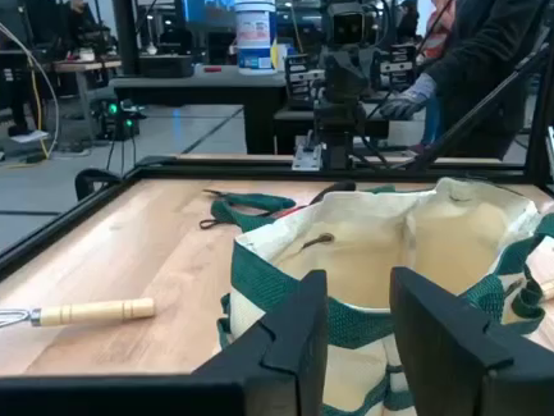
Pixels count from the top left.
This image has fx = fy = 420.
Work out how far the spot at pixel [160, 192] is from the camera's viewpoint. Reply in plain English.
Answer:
Its depth is about 73.0 cm.
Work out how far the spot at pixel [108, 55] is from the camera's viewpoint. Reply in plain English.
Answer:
Its depth is about 513.9 cm.
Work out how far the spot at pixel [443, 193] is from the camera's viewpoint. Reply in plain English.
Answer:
Its depth is about 21.9 cm.
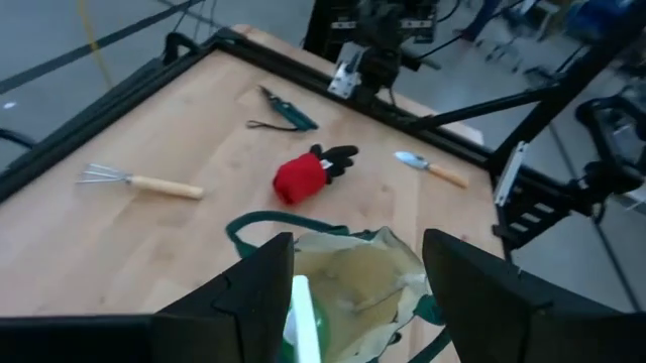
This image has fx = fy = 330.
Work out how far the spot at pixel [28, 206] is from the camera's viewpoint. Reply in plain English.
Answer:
Its depth is about 39.5 cm.
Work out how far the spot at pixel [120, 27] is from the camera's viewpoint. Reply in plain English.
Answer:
Its depth is about 233.4 cm.
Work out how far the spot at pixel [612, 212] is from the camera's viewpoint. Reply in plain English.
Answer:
Its depth is about 291.6 cm.
